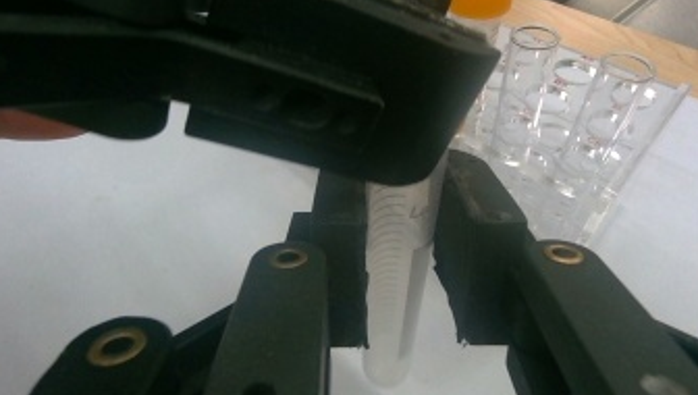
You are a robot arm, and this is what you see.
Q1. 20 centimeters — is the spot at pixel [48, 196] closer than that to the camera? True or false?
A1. false

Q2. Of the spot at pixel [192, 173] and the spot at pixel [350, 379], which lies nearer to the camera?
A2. the spot at pixel [350, 379]

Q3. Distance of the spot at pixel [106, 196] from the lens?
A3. 25.1 centimeters

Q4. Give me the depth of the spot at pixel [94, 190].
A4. 25.4 centimeters

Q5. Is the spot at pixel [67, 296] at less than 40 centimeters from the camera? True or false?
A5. true

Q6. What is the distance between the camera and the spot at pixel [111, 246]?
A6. 22.9 centimeters

